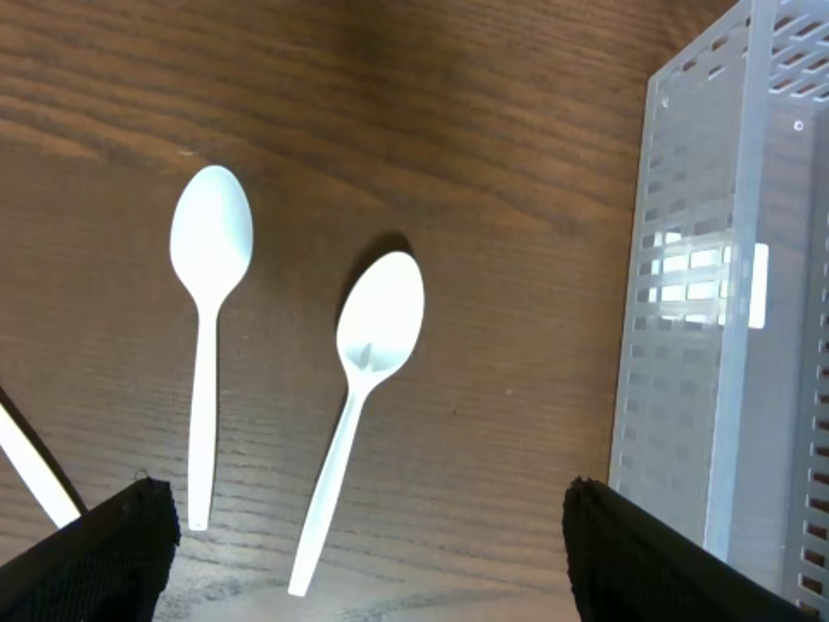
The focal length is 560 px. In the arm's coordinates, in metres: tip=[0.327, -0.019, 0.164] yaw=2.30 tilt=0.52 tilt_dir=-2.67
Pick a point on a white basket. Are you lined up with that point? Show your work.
White basket: pixel (764, 458)
Where the gripper would land: (307, 399)
Gap right in the image ~ 0.246 m
Gap up in the image ~ -0.034 m
Image right, in the arm's axes = (cos(yaw), sin(yaw)) = (cos(2.30), sin(2.30)) = (-0.666, 0.746)
Image up, in the arm's axes = (-sin(yaw), cos(yaw)) = (-0.746, -0.666)
Move = gap right * image right + gap up * image up = 0.246 * (-0.666, 0.746) + (-0.034) * (-0.746, -0.666) = (-0.138, 0.206) m
Target = tip + move = (0.327, -0.019) + (-0.138, 0.206) = (0.189, 0.187) m
Distance to move = sqrt((-0.138)**2 + 0.206**2) = 0.248 m
Lined up (within 0.02 m)? 0.248 >= 0.02, so no
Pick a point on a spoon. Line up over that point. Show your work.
Spoon: pixel (384, 308)
Where the gripper would land: (307, 399)
Gap right in the image ~ 0.035 m
Gap up in the image ~ 0.044 m
Image right, in the arm's axes = (cos(yaw), sin(yaw)) = (cos(2.30), sin(2.30)) = (-0.666, 0.746)
Image up, in the arm's axes = (-sin(yaw), cos(yaw)) = (-0.746, -0.666)
Move = gap right * image right + gap up * image up = 0.035 * (-0.666, 0.746) + 0.044 * (-0.746, -0.666) = (-0.056, -0.003) m
Target = tip + move = (0.327, -0.019) + (-0.056, -0.003) = (0.271, -0.022) m
Distance to move = sqrt((-0.056)**2 + (-0.003)**2) = 0.056 m
Already lined up (within 0.02 m)? 0.056 >= 0.02, so no
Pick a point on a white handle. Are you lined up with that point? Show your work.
White handle: pixel (23, 455)
Where the gripper would land: (307, 399)
Gap right in the image ~ -0.127 m
Gap up in the image ~ -0.025 m
Image right, in the arm's axes = (cos(yaw), sin(yaw)) = (cos(2.30), sin(2.30)) = (-0.666, 0.746)
Image up, in the arm's axes = (-sin(yaw), cos(yaw)) = (-0.746, -0.666)
Move = gap right * image right + gap up * image up = -0.127 * (-0.666, 0.746) + (-0.025) * (-0.746, -0.666) = (0.103, -0.078) m
Target = tip + move = (0.327, -0.019) + (0.103, -0.078) = (0.430, -0.097) m
Distance to move = sqrt(0.103**2 + (-0.078)**2) = 0.129 m
Lined up (within 0.02 m)? 0.129 >= 0.02, so no
